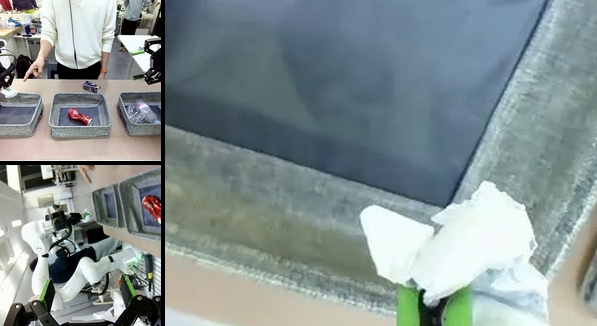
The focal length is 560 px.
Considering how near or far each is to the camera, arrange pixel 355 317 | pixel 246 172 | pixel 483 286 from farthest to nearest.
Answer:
pixel 355 317 → pixel 246 172 → pixel 483 286

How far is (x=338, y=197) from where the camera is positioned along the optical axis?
338 millimetres

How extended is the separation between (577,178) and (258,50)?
0.185 metres

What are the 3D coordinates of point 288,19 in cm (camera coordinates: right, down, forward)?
(-5.1, -7.8, 29.9)

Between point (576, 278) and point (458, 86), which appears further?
point (576, 278)

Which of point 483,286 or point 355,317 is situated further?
point 355,317

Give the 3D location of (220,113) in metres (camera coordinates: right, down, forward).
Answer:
(-0.093, -0.029, 0.317)

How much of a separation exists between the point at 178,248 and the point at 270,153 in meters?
0.085

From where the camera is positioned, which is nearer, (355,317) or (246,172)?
(246,172)

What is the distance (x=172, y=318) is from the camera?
0.519 m

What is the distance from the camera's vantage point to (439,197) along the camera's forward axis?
344 millimetres

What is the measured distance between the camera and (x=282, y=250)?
11.88 inches

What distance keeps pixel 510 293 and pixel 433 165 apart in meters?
0.200

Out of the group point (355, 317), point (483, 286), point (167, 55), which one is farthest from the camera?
point (355, 317)

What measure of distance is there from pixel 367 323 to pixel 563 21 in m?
0.238

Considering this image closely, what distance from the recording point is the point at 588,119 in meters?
0.285

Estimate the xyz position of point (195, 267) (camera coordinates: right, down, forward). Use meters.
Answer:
(-0.125, 0.070, 0.361)

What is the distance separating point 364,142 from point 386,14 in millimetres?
75

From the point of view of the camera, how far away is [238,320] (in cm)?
37.9

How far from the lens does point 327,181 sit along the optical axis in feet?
1.102

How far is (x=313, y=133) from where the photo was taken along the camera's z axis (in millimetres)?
326

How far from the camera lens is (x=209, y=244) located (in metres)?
0.281

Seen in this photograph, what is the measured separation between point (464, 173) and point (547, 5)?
0.366 ft
